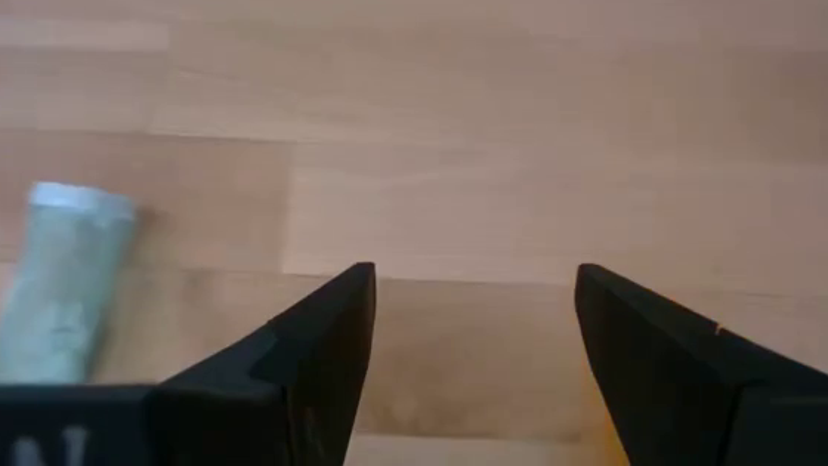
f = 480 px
**Question:** At which pixel can you see the pale green bottle, and how far away, in centimetres? Not visible? Then just say "NOT_FOUND".
**Answer:** x=62, y=289, 15cm

